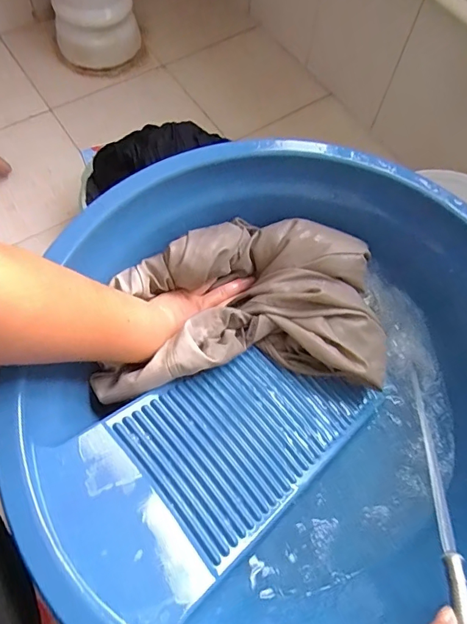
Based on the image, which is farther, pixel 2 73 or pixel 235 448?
pixel 2 73

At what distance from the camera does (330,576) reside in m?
0.417

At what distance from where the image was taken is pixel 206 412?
0.417m

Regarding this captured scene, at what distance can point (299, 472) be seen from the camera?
1.340ft

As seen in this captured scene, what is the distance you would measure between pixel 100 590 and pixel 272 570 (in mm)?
176

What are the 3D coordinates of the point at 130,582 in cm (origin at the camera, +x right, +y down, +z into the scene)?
(-7.1, 18.7, 30.9)

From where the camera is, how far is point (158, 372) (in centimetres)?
40.2

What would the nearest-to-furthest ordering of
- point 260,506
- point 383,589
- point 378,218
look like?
point 260,506
point 383,589
point 378,218

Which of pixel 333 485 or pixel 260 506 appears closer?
pixel 260 506

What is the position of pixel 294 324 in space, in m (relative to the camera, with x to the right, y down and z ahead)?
(0.062, 0.013, 0.455)

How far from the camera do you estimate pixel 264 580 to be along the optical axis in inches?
15.90

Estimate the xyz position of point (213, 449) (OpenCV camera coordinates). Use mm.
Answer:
(-18, 122, 399)

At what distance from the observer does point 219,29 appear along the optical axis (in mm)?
1220

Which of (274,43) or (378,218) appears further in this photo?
(274,43)

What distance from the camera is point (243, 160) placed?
1.549 feet

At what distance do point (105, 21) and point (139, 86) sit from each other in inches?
5.91

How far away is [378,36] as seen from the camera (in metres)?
0.945

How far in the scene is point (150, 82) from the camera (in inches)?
42.75

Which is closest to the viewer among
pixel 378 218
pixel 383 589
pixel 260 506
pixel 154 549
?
pixel 154 549

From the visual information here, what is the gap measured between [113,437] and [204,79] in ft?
3.567

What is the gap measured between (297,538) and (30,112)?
1044 millimetres

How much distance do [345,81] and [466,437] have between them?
924 millimetres

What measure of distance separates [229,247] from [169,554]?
28.6cm
